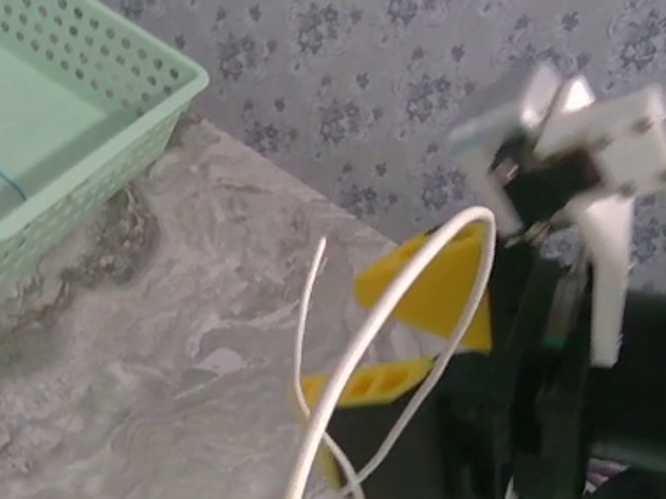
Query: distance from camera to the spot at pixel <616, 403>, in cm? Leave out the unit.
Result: 20.7
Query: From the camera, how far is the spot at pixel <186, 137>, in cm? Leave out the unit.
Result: 59.0
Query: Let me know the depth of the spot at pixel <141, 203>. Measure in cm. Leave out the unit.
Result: 50.8
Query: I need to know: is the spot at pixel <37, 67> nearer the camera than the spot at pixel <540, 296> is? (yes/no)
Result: No.
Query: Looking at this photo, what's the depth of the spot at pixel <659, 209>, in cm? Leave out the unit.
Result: 61.6
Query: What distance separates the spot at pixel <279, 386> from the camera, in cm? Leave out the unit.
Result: 45.1
